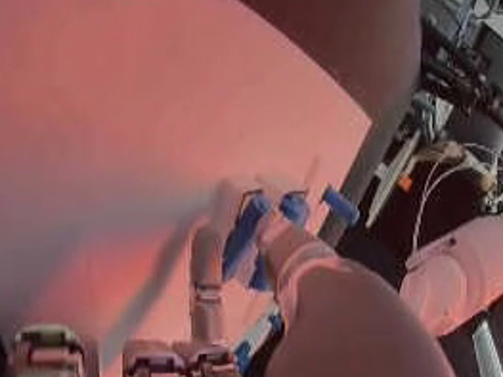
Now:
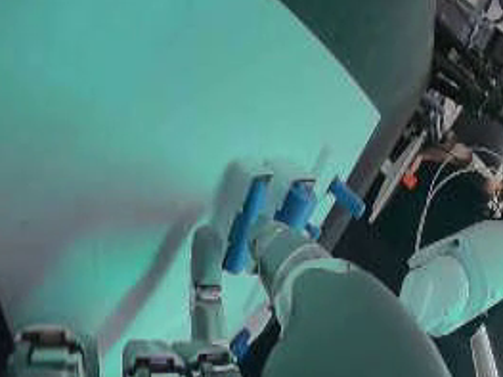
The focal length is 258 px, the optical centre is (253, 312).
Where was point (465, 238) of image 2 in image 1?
[461, 235]
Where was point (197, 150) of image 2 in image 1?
[187, 171]
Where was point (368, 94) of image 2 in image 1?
[358, 101]
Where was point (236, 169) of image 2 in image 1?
[226, 185]
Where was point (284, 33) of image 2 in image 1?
[268, 49]
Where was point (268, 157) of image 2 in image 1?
[259, 172]
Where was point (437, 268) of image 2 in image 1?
[434, 268]
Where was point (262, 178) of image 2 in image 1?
[253, 193]
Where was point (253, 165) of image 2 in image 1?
[243, 181]
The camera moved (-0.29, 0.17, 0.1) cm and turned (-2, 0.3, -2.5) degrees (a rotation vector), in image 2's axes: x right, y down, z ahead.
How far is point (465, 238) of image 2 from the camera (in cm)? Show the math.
Same point in image 1: (461, 235)
Lens distortion: too large to triangulate
Estimated depth ≈ 32.0 cm
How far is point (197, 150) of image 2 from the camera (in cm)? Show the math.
Same point in image 1: (187, 171)
Lens distortion: too large to triangulate
Estimated depth ≈ 9.8 cm
